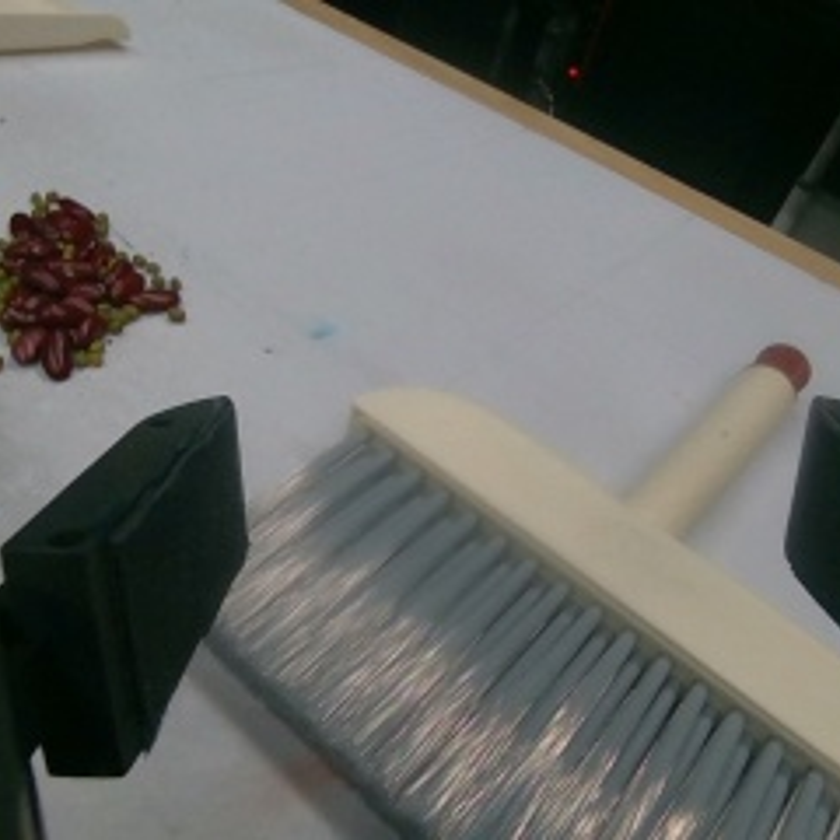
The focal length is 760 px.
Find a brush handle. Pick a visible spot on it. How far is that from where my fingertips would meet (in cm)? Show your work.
Where the fingertips would meet: at (516, 478), depth ≈ 11.2 cm
Brush handle: at (701, 463), depth ≈ 25.2 cm
Forward = object depth − fingertip depth = 25.2 − 11.2 = 14.0 cm
Right of the fingertips ≈ 7.3 cm
Down from the fingertips ≈ 0.6 cm
Total distance = √(forward² + right² + down²) = √(14.0² + 7.3² + 0.6²) = 15.8 cm
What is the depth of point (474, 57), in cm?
162.0
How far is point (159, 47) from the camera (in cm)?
42.3
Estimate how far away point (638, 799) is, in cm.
15.6
